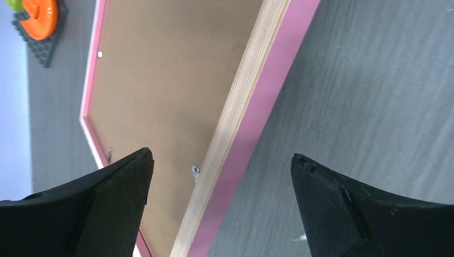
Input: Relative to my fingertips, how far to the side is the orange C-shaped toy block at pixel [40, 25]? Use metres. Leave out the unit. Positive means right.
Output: -0.308
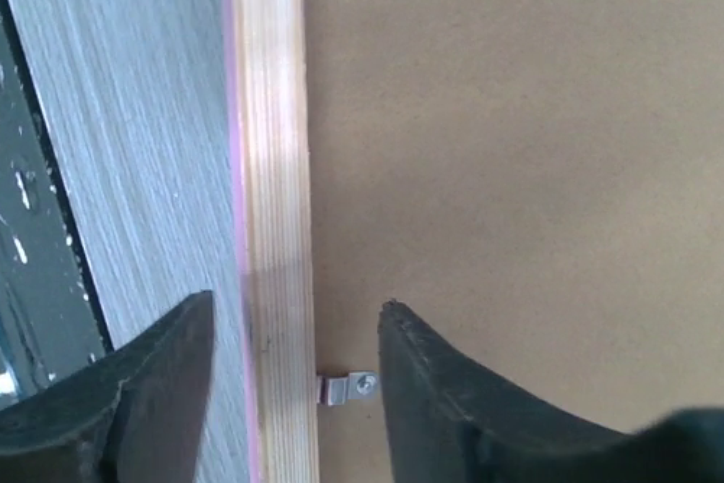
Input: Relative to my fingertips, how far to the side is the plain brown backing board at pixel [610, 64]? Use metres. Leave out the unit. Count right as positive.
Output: 0.124
